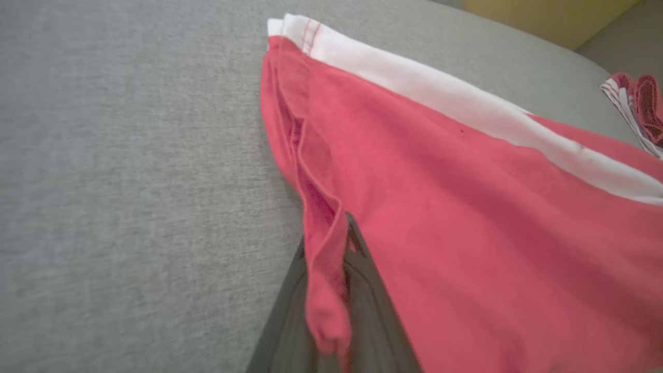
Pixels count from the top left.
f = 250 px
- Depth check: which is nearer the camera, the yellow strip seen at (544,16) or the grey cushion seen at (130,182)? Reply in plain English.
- The grey cushion, by the look of it.
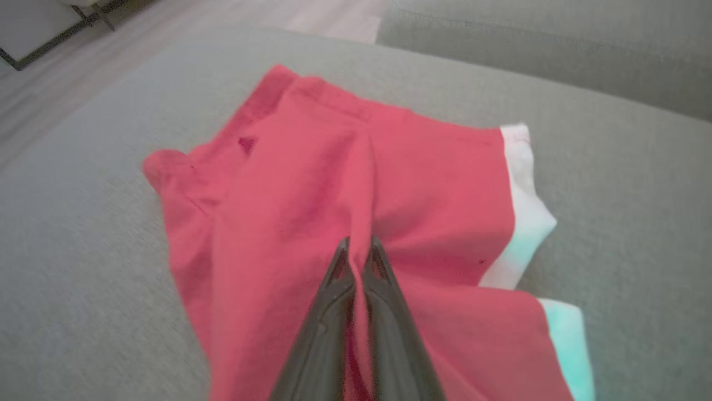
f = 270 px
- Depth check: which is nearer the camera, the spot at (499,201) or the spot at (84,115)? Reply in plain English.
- The spot at (499,201), by the look of it.
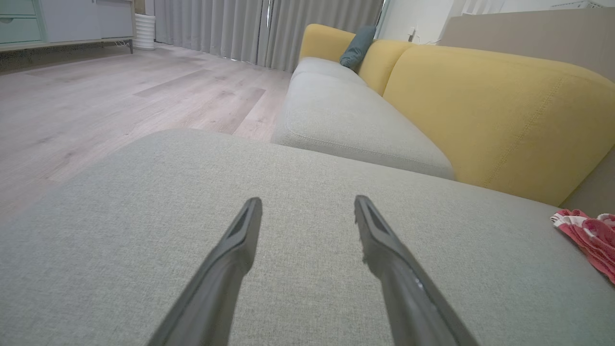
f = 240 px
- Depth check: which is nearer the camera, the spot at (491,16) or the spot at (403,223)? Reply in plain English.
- The spot at (403,223), by the look of it.
